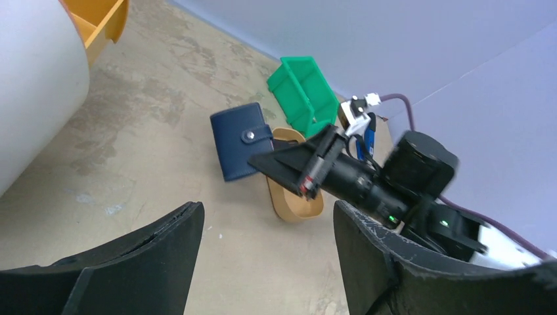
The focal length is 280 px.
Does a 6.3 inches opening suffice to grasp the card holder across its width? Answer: Yes.
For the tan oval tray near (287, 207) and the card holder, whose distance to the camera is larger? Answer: The tan oval tray.
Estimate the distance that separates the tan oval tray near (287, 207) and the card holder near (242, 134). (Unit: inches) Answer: Around 6.8 inches.
